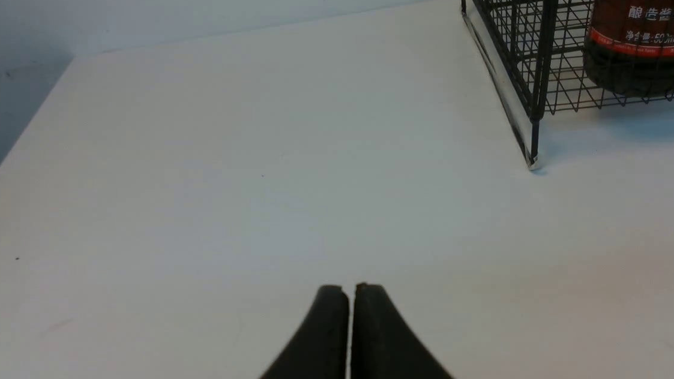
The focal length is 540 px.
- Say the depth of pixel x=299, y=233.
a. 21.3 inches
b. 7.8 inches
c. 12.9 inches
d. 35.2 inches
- c
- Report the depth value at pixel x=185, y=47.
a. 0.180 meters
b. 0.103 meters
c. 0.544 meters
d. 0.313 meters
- c
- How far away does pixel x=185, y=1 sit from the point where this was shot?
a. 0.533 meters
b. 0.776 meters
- a
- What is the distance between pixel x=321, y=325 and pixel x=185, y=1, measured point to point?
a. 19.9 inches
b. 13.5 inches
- a
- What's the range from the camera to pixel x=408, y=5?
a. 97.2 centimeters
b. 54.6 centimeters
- b
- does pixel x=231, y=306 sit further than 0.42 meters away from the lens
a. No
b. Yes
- a
